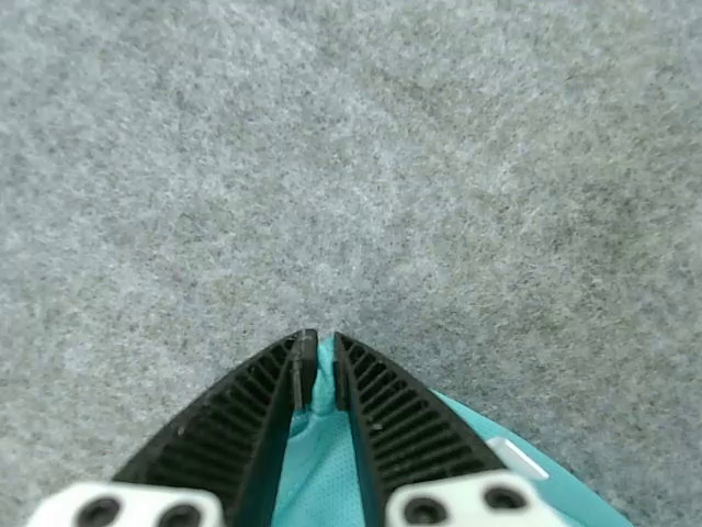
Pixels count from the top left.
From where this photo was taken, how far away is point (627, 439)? Around 147 mm.
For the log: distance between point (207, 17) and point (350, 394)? approx 103 mm
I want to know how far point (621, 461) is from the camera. The camera is 148 mm from point (621, 461).
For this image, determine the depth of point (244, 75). Looks like 134 mm.
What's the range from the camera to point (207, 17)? It's 132 mm away.
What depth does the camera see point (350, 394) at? The camera is 106 mm from point (350, 394).
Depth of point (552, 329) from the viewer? Roughly 143 mm from the viewpoint.
